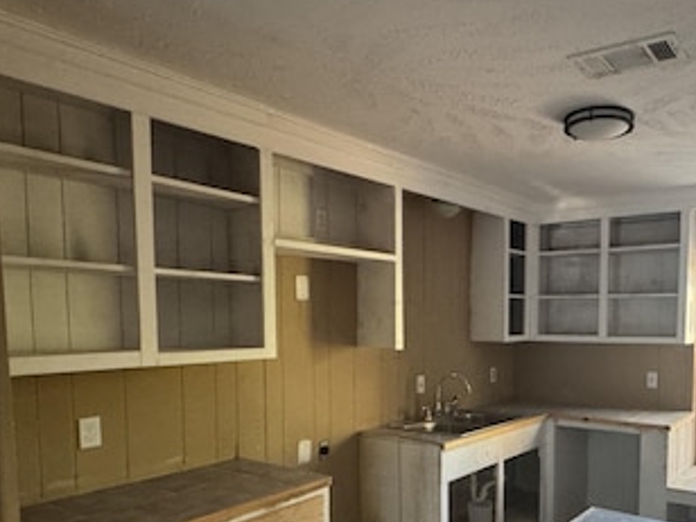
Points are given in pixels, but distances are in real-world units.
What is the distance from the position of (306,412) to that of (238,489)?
798 millimetres

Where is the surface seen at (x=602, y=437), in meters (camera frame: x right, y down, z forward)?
(1.85, 1.28, 3.98)

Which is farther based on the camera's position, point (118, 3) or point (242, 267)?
point (242, 267)

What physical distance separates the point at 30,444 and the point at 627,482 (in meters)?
3.51

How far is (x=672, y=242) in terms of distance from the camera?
3.69m

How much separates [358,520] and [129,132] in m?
2.22

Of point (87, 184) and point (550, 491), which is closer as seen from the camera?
point (87, 184)

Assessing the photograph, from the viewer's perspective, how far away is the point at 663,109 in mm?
2260

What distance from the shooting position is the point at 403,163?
3.22 m

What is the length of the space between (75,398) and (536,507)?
10.1 feet

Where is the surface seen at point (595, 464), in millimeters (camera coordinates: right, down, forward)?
(1806, 1488, 3972)

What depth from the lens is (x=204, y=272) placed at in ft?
8.33

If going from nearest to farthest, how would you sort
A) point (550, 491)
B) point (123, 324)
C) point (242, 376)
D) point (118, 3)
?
point (118, 3) < point (123, 324) < point (242, 376) < point (550, 491)

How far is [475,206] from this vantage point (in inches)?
147

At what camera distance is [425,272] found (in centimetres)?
387

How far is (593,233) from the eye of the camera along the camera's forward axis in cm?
406

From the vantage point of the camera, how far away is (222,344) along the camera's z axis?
110 inches

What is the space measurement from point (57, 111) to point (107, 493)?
134cm

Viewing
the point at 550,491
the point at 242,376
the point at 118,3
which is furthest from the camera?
the point at 550,491

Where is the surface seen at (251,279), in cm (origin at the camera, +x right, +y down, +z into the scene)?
(-36, 10, 263)

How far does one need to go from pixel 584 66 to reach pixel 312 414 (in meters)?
2.09

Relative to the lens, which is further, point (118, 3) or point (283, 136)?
point (283, 136)

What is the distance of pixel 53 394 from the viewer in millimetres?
2378
